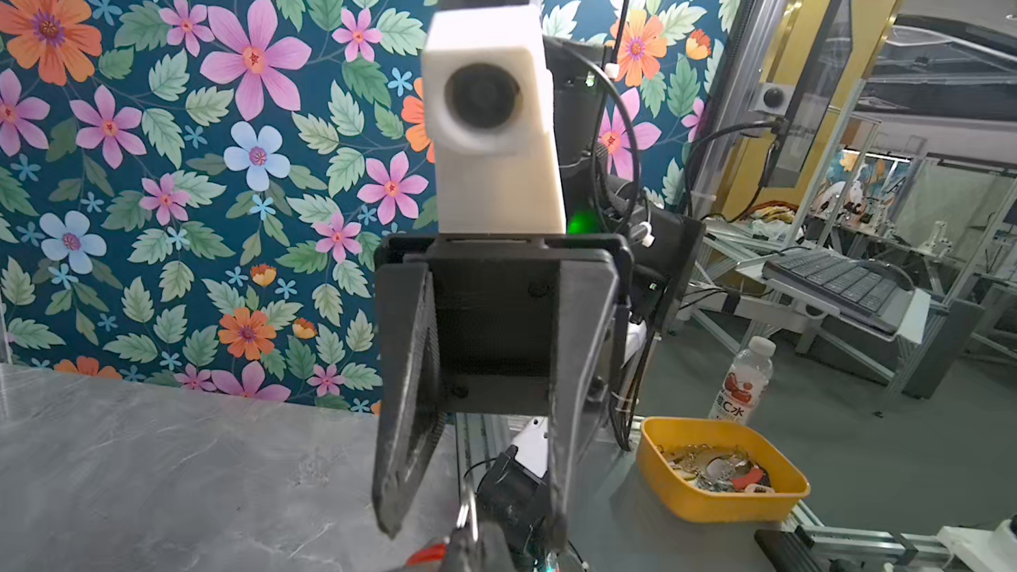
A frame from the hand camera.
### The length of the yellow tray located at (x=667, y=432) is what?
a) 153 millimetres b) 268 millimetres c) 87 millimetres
b

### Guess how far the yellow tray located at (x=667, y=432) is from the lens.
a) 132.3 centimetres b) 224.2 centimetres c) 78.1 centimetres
c

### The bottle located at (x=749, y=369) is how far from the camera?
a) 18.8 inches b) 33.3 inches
b

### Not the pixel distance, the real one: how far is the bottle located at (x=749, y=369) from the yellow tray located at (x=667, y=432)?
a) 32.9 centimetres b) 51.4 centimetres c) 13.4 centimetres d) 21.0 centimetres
d

